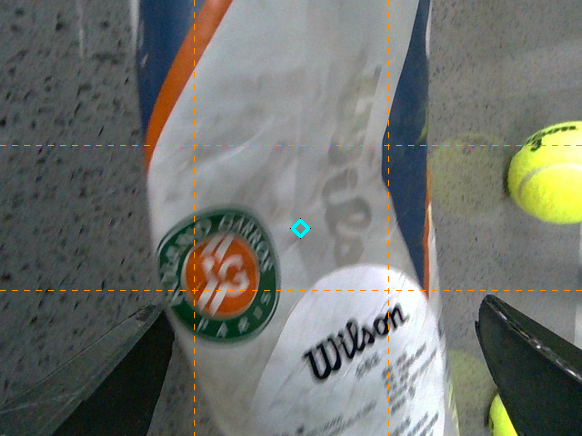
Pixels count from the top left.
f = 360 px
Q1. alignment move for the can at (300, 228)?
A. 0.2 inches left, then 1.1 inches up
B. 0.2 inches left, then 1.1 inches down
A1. A

